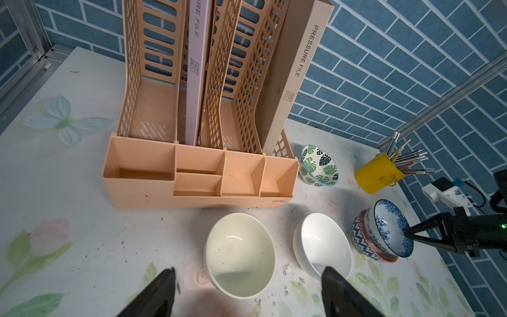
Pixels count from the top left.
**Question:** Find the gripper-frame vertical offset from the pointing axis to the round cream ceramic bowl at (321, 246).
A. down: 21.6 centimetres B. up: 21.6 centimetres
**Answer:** A

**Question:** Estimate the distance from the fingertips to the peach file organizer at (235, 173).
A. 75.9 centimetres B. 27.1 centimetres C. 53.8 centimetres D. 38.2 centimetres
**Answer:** B

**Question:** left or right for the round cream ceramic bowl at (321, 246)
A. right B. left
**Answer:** A

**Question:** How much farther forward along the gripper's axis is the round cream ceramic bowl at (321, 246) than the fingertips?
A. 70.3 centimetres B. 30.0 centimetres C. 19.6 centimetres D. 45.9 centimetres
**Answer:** C

